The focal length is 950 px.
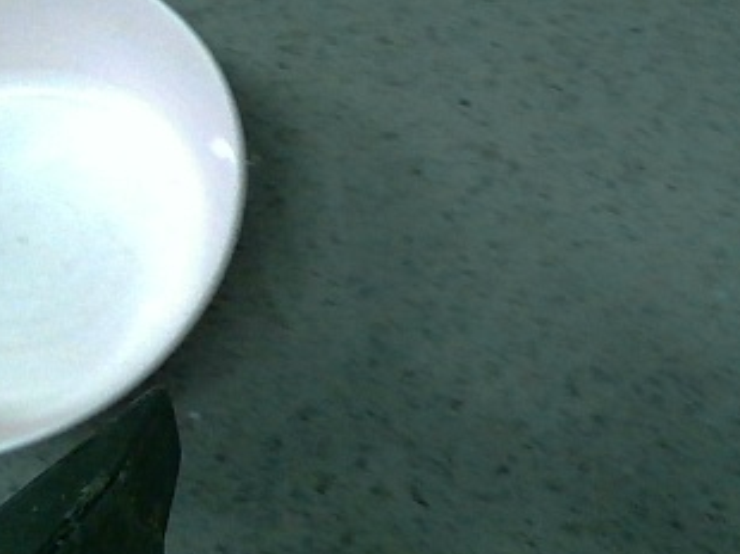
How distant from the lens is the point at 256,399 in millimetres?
254

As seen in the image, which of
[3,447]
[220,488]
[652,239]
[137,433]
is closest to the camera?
[137,433]

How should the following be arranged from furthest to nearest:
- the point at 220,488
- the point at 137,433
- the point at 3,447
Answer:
the point at 220,488
the point at 3,447
the point at 137,433

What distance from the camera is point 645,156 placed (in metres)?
0.279

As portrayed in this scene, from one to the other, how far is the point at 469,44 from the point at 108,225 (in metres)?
0.119

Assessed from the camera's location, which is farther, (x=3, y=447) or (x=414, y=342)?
(x=414, y=342)

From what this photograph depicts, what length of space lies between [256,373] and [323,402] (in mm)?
19

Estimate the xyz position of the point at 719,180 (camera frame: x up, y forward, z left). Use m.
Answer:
(0.029, 0.277, -0.106)

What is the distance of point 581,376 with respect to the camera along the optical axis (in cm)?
25.8

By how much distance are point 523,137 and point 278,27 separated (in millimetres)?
82

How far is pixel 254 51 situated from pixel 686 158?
0.441ft

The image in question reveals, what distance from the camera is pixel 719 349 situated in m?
0.261

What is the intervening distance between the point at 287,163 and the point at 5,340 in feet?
0.284

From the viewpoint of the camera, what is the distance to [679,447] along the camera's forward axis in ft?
0.827

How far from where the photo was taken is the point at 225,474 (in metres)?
0.248

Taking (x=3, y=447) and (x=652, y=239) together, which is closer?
(x=3, y=447)

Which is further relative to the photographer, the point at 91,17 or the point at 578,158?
the point at 578,158

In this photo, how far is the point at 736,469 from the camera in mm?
251

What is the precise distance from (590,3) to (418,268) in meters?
0.107

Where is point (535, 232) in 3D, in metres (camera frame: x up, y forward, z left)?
(0.013, 0.270, -0.048)

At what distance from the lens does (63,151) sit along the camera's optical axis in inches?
10.57

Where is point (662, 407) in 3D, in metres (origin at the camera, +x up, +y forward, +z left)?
(-0.035, 0.255, -0.080)

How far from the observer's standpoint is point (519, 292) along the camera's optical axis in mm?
264
